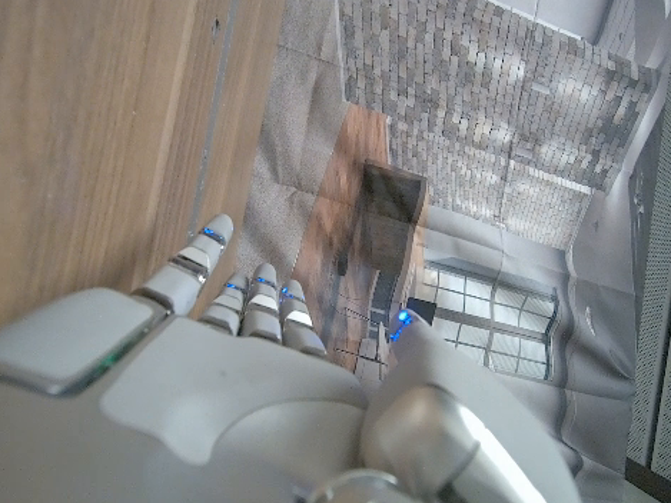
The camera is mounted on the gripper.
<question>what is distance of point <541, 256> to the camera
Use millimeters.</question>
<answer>638 millimeters.</answer>
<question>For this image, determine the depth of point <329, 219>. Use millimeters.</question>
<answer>568 millimeters.</answer>
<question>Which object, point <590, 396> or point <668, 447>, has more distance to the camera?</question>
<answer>Point <668, 447>.</answer>
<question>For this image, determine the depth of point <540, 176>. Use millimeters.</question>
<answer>653 millimeters.</answer>
